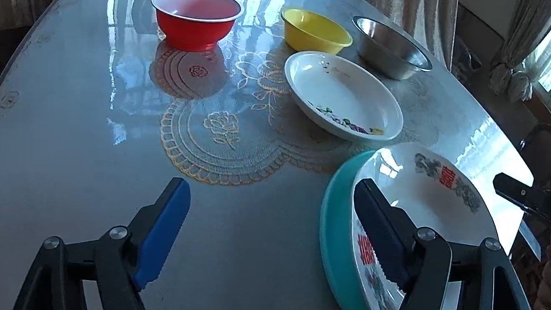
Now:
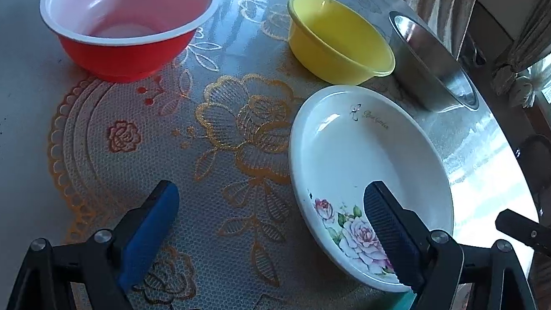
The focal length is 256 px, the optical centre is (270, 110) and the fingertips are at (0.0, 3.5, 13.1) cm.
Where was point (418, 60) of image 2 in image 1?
[371, 40]
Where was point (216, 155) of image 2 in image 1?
[248, 81]
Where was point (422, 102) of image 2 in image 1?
[387, 73]
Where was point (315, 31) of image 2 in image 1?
[298, 26]
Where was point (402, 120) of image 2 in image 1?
[359, 71]
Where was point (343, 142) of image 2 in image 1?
[320, 81]
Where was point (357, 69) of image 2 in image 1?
[326, 45]
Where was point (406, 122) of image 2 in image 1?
[362, 73]
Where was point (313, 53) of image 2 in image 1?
[299, 39]
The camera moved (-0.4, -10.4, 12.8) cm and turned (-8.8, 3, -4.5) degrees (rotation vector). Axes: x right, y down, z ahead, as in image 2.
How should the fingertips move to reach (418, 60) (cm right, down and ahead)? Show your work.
In image 1: (371, 40)
Lens distortion: large, but it mostly cancels out here
With the camera's turn undone = (371, 40) rotated by (8.8, -3, 4.5) degrees = (368, 6)
Disparity in y = 6 - 60 = -54 px
Pixels from centre = 6 - 110 = -104 px
Depth = (focal length * move down - pixels from centre * move ahead) / disparity = (256 * (-10.4) - (-104) * 12.8) / (-54) = (-2662.4 - (-1331.2)) / (-54) = -1331.2 / (-54) = 24.7 cm
Right of the camera ~ 16.6 cm
Down from the camera ~ -5.6 cm
Offset = (right, down, depth) - fingertips = (16.6, -5.6, 24.7) - (0.0, 3.5, 13.1) = (16.6, -9.1, 11.6) cm
Is that point where the fingertips would close? no
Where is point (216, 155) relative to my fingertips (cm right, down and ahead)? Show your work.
In image 1: (248, 81)
Lens distortion: small
With the camera's turn undone = (248, 81) rotated by (8.8, -3, 4.5) degrees = (238, 38)
Disparity in y = 38 - 155 = -117 px
Pixels from centre = 38 - 110 = -72 px
Depth = (focal length * move down - pixels from centre * move ahead) / disparity = (256 * (-10.4) - (-72) * 12.8) / (-117) = (-2662.4 - (-921.6)) / (-117) = -1740.8 / (-117) = 14.9 cm
Right of the camera = (x - centre x) * depth / focal length = (216 - 270) * 14.9 / 256 = -3.1 cm
Down from the camera = (y - centre y) * depth / focal length = (155 - 110) * 14.9 / 256 = 2.6 cm
Offset = (right, down, depth) - fingertips = (-3.1, 2.6, 14.9) - (0.0, 3.5, 13.1) = (-3.1, -0.9, 1.8) cm
Is that point where the fingertips would close? no
